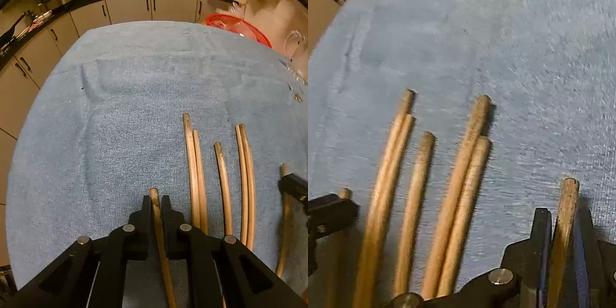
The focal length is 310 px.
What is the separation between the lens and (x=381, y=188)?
0.19m

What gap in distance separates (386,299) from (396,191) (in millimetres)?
67

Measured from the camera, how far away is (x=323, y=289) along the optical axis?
0.650 feet

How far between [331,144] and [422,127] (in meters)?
0.10

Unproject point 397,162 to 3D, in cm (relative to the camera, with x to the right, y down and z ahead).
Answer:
(-4.3, 0.6, 19.8)

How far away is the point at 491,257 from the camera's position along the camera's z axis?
0.14 m

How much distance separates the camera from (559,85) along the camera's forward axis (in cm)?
16.2

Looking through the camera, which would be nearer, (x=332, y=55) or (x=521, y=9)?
(x=521, y=9)

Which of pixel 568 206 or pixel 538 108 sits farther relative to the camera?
pixel 538 108

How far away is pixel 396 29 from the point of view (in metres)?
0.28

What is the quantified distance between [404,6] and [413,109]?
14.5cm

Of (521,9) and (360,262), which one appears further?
(521,9)

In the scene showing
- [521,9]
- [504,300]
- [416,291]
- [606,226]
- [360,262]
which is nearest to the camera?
[504,300]

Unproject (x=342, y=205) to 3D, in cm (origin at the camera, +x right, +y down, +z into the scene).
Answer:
(-8.1, 3.4, 19.1)

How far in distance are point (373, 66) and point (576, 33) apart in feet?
0.59

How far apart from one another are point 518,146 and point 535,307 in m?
0.10

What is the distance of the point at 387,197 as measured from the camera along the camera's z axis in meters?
0.19

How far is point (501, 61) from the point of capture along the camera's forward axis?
0.19m

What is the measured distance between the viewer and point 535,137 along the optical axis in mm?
156

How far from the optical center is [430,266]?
0.15 metres

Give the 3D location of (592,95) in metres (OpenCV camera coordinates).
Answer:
(0.068, -0.031, 0.149)

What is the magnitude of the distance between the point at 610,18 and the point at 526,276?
16.3cm

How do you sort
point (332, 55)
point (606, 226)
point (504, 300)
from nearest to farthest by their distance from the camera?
point (504, 300)
point (606, 226)
point (332, 55)
